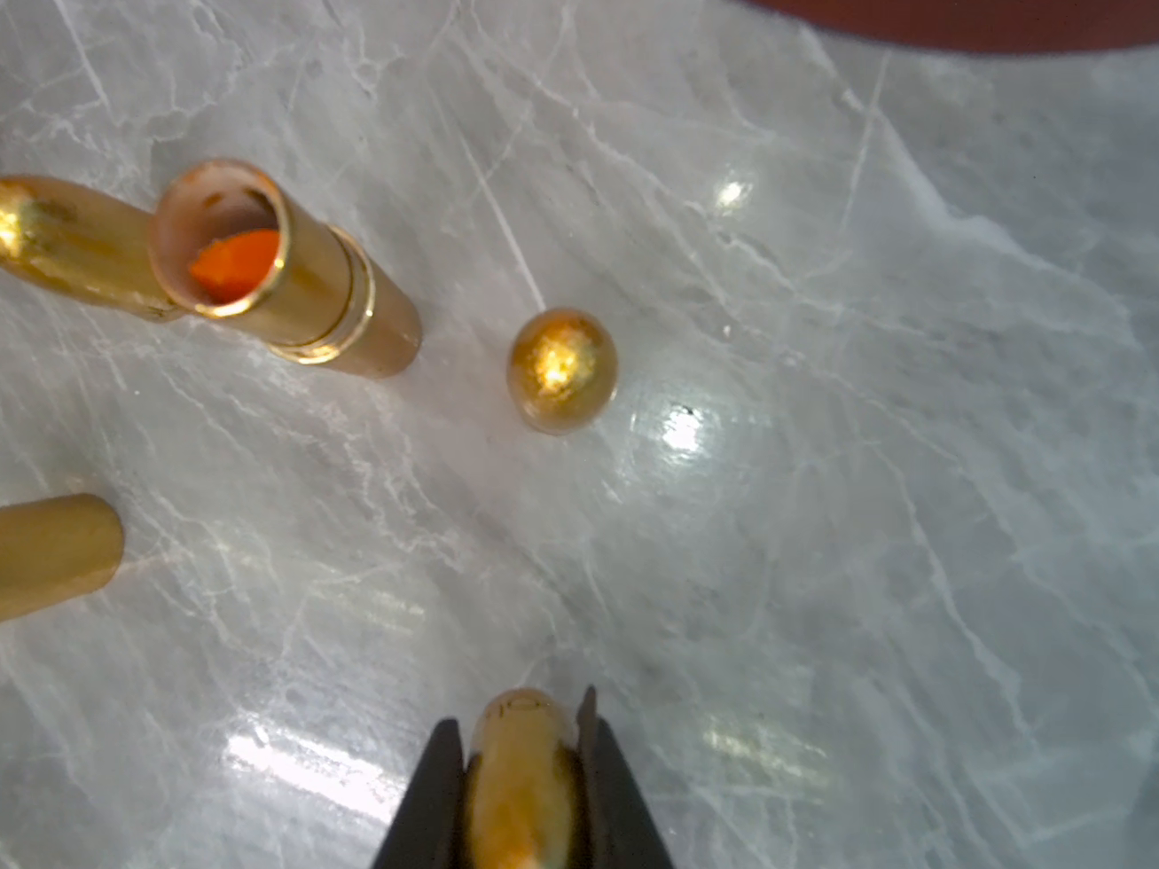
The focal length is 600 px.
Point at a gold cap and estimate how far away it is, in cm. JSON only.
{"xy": [524, 819], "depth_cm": 7.3}
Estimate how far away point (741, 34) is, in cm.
12.2
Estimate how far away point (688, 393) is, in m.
0.119
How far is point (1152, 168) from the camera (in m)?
0.116
